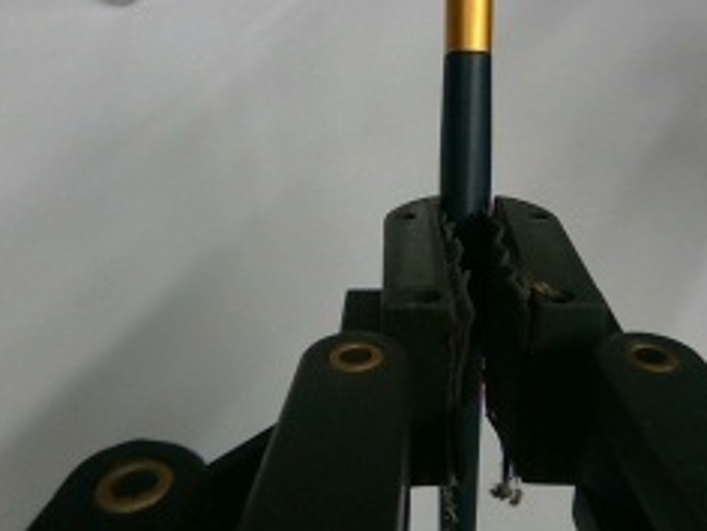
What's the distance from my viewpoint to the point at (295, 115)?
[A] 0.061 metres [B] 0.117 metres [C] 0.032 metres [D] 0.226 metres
[D] 0.226 metres
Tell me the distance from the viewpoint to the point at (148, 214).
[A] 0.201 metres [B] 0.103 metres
[A] 0.201 metres
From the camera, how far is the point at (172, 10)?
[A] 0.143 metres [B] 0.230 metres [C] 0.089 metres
[B] 0.230 metres
